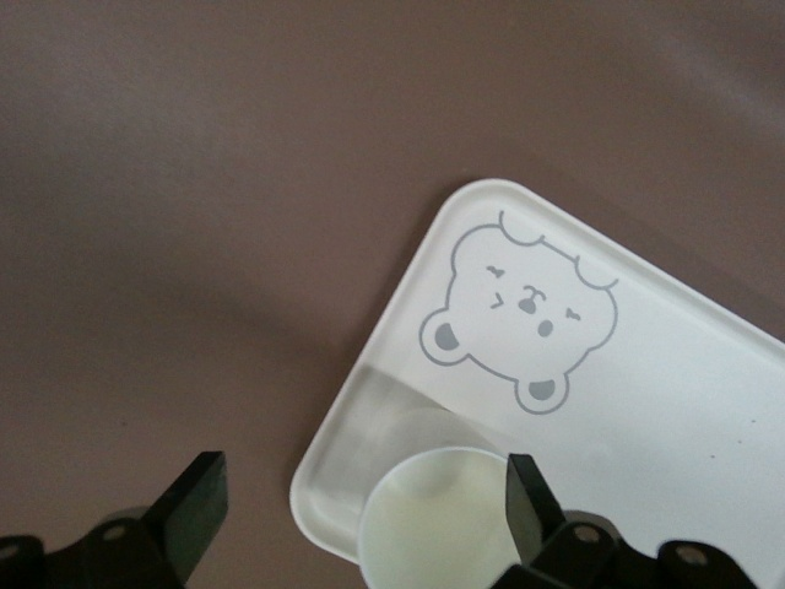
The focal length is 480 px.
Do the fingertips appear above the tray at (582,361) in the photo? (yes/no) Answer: No.
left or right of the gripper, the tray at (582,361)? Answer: Right.
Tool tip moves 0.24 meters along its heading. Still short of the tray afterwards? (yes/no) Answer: No.
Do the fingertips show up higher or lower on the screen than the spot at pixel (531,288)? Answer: Lower.
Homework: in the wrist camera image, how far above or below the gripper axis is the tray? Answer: Up: 0.018 meters.
